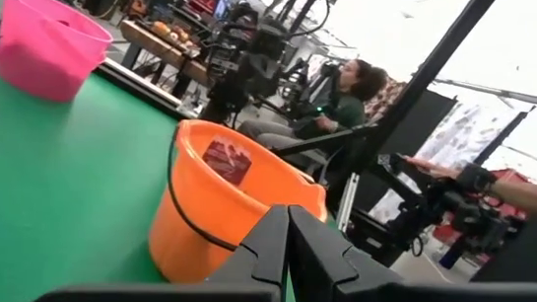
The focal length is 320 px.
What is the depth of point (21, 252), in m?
0.251
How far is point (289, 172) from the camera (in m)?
0.380
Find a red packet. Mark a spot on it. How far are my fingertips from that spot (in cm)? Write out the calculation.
Where the fingertips would meet: at (290, 221), depth ~ 11.0 cm
Red packet: at (227, 157), depth ~ 38.2 cm
Forward = object depth - fingertip depth = 38.2 - 11.0 = 27.2 cm
Right of the fingertips ~ -5.1 cm
Down from the fingertips ~ -2.9 cm
Distance = sqrt(forward**2 + right**2 + down**2) = sqrt(27.2**2 + (-5.1)**2 + (-2.9)**2) = 27.8 cm
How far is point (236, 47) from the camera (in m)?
0.597
